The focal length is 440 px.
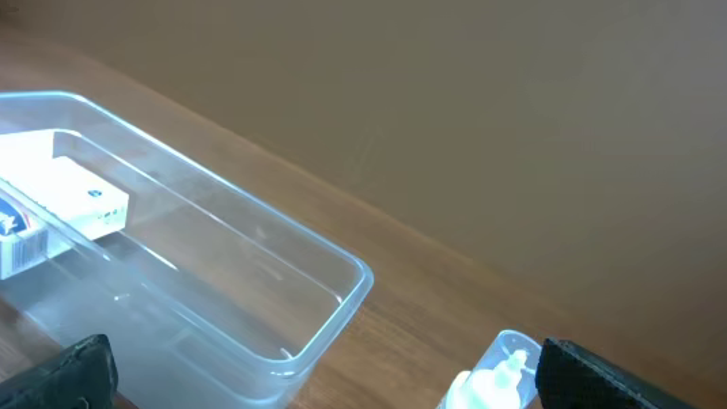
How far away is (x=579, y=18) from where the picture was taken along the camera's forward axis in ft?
1.634

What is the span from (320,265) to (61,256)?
0.164 meters

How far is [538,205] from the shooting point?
22.82 inches

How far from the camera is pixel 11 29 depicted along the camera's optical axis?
0.738 meters

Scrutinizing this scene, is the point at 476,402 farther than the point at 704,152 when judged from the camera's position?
No

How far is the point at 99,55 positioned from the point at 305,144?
0.425 meters

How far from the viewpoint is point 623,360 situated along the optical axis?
548 mm

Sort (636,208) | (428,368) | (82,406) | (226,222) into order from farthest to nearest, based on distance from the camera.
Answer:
(636,208) > (428,368) > (226,222) > (82,406)

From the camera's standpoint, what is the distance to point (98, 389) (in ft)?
0.278

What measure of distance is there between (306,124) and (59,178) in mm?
366

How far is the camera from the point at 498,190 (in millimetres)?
591

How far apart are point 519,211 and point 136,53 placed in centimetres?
65.8

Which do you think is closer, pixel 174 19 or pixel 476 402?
pixel 476 402

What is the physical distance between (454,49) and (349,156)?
0.205m

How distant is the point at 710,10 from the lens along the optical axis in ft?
1.511

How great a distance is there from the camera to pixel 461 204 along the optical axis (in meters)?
0.613

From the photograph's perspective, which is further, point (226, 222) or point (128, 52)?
point (128, 52)

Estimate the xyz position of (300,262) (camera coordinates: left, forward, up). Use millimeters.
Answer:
(48, 332, -44)

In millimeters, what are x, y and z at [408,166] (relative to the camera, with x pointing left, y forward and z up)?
(-62, 621, 53)

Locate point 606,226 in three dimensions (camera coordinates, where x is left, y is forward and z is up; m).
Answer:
(-0.300, 0.560, -0.027)

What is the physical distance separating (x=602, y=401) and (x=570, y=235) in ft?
1.802

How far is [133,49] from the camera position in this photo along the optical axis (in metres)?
0.718

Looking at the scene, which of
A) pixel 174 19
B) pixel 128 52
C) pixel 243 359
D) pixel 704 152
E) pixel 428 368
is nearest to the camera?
pixel 243 359
